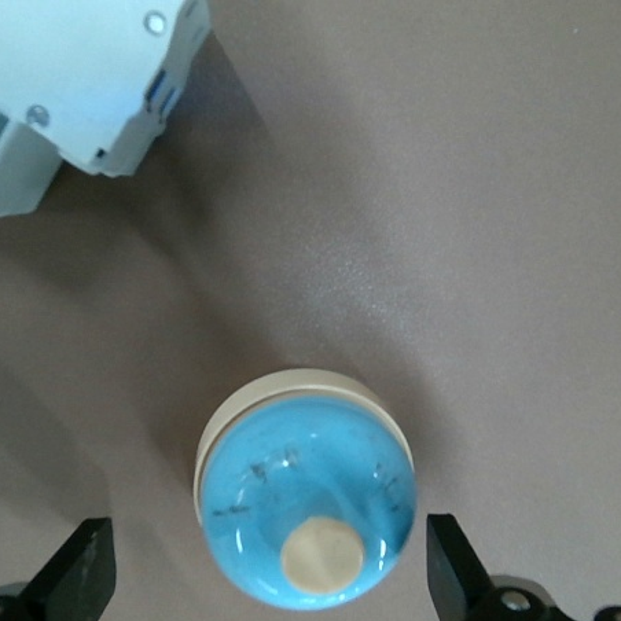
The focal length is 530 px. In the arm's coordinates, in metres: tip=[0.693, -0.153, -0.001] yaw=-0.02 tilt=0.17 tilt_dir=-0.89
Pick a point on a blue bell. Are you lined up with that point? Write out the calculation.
Blue bell: at (305, 506)
Where the gripper would land: (270, 525)
Gap right in the picture ≈ 0.006 m
Gap up in the picture ≈ 0.028 m
Picture right, in the arm's axes = (cos(yaw), sin(yaw)) = (cos(-0.02), sin(-0.02)) = (1.000, -0.020)
Picture up, in the arm's axes = (-sin(yaw), cos(yaw)) = (0.020, 1.000)
Move = gap right × picture right + gap up × picture up = 0.006 × (1.000, -0.020) + 0.028 × (0.020, 1.000) = (0.007, 0.028) m
Goal = tip + move = (0.693, -0.153) + (0.007, 0.028) = (0.700, -0.125) m
Distance to move = √(0.007² + 0.028²) = 0.029 m
Lined up (within 0.02 m)? 0.029 ≥ 0.02, so no
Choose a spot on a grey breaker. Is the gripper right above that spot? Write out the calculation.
Grey breaker: at (14, 96)
Where the gripper would land: (270, 525)
Gap right in the picture ≈ -0.046 m
Gap up in the picture ≈ 0.117 m
Picture right, in the arm's axes = (cos(yaw), sin(yaw)) = (cos(-0.02), sin(-0.02)) = (1.000, -0.020)
Picture up, in the arm's axes = (-sin(yaw), cos(yaw)) = (0.020, 1.000)
Move = gap right × picture right + gap up × picture up = -0.046 × (1.000, -0.020) + 0.117 × (0.020, 1.000) = (-0.044, 0.118) m
Goal = tip + move = (0.693, -0.153) + (-0.044, 0.118) = (0.649, -0.035) m
Distance to move = √((-0.044)² + 0.118²) = 0.126 m
Lined up (within 0.02 m)? 0.126 ≥ 0.02, so no
